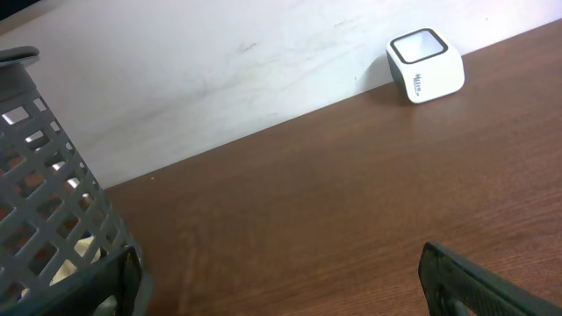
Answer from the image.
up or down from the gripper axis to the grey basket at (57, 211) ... Down
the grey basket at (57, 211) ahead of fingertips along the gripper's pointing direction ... 4.9in
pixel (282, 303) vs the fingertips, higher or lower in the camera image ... Lower
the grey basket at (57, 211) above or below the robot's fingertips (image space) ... Above
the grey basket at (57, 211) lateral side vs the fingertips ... Left
